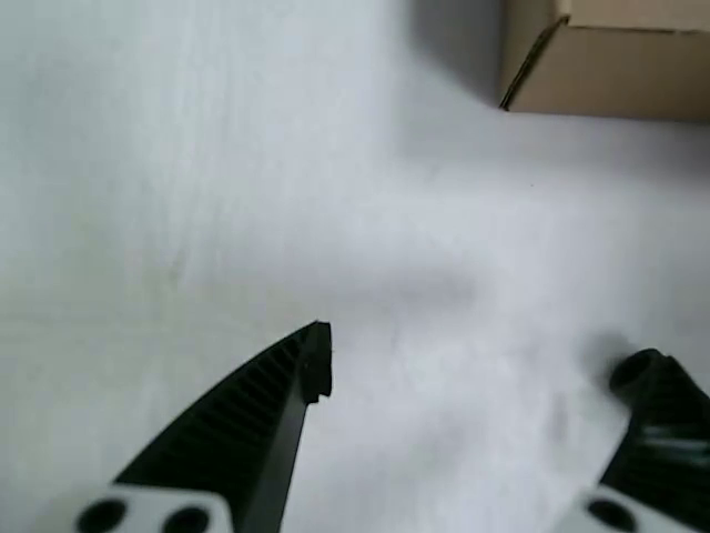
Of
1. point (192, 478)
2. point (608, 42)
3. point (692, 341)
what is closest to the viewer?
point (192, 478)

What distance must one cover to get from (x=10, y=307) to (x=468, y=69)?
17.4cm

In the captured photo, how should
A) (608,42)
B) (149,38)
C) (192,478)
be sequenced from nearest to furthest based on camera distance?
1. (192,478)
2. (608,42)
3. (149,38)

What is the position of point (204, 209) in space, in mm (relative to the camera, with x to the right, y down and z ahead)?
(-51, -19, 169)

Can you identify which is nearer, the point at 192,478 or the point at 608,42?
the point at 192,478

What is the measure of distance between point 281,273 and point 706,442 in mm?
119

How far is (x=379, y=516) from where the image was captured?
0.15m

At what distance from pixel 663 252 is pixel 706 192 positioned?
2.5 centimetres

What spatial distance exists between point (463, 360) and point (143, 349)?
10.4cm

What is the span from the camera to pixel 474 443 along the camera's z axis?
156 mm

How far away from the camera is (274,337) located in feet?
0.54

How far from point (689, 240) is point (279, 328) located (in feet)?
0.44

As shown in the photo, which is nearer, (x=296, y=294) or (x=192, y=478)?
(x=192, y=478)

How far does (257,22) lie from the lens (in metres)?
0.18

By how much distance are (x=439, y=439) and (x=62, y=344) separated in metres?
0.13

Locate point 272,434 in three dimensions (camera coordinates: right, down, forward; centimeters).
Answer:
(-1.6, 3.2, 9.4)

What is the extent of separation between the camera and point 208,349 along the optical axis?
0.16 metres

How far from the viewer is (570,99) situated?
0.15 metres

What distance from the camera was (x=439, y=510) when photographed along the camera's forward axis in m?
0.15

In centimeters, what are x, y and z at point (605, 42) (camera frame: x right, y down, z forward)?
(6.1, -5.4, 12.2)

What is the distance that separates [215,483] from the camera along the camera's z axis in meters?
0.08

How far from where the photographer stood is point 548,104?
160 millimetres
